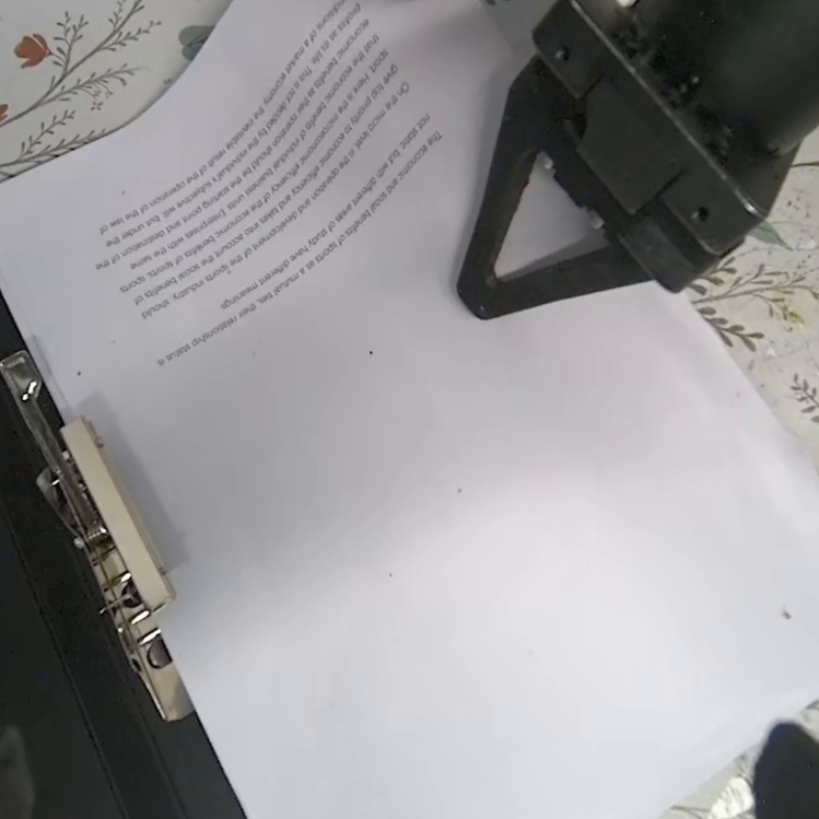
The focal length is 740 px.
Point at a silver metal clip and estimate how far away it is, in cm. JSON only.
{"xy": [84, 491], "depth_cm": 26.6}
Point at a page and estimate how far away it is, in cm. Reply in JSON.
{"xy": [486, 645], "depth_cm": 25.8}
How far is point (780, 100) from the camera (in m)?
0.173
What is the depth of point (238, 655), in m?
0.257
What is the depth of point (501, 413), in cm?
27.8
